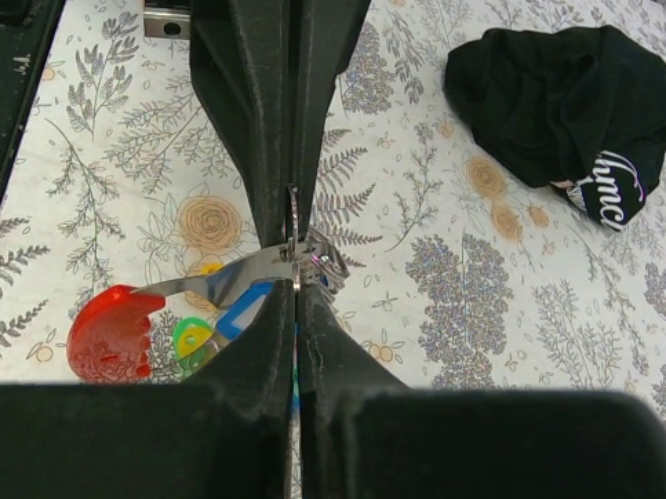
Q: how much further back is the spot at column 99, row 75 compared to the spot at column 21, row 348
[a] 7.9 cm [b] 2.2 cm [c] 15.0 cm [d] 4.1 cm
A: a
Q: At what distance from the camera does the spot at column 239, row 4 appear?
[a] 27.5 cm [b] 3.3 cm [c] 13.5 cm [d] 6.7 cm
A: c
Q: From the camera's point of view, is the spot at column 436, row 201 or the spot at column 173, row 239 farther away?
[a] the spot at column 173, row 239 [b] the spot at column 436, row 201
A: b
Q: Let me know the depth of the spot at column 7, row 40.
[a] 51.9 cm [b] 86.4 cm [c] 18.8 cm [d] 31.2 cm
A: d
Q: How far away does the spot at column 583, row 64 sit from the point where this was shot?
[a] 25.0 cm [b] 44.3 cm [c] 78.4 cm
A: b
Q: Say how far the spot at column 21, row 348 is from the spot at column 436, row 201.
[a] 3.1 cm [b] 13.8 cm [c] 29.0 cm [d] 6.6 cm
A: c
